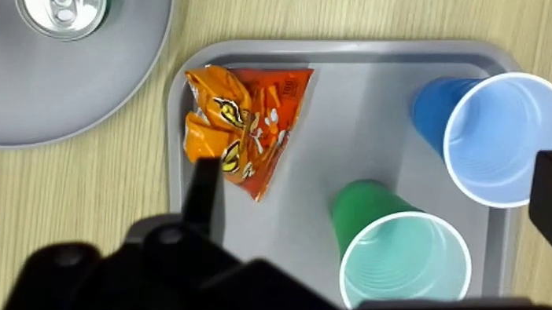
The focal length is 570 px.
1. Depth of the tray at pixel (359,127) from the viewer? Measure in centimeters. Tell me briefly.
Roughly 49.6 cm from the viewpoint.
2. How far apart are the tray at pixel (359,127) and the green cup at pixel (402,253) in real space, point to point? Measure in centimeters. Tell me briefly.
About 11.0 cm apart.
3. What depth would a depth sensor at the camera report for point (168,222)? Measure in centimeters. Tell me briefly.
Approximately 12.0 cm.
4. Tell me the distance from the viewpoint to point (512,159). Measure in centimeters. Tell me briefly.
43.8 cm or so.
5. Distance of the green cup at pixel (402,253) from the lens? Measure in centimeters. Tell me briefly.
The green cup at pixel (402,253) sits about 47.9 cm away.
